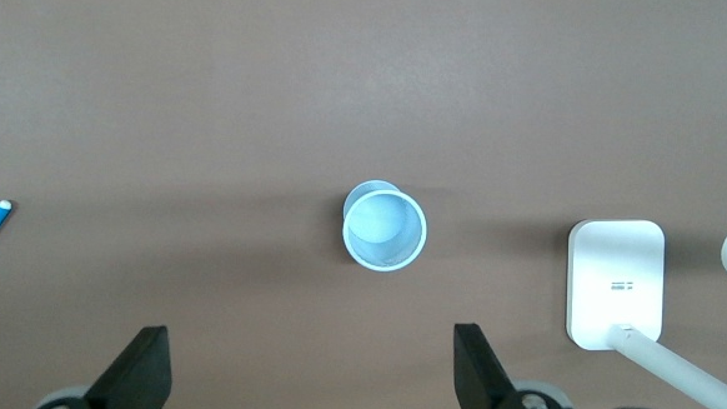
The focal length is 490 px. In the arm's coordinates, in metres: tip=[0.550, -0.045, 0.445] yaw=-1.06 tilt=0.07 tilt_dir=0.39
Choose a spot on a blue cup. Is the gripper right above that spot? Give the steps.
Blue cup: at (384, 219)
Where the gripper would land: (329, 185)
Offset right in the image: about 0.067 m
Offset up in the image: about -0.042 m
Image right, in the arm's axes = (cos(yaw), sin(yaw)) = (cos(-1.06), sin(-1.06)) = (0.489, -0.872)
Image up, in the arm's axes = (-sin(yaw), cos(yaw)) = (0.872, 0.489)
Move = offset right * image right + offset up * image up = 0.067 * (0.489, -0.872) + (-0.042) * (0.872, 0.489) = (-0.004, -0.079) m
New position = tip + move = (0.550, -0.045) + (-0.004, -0.079) = (0.546, -0.124) m
Length of the move = sqrt((-0.004)^2 + (-0.079)^2) = 0.079 m
Lined up (within 0.02 m)? 0.079 >= 0.02, so no
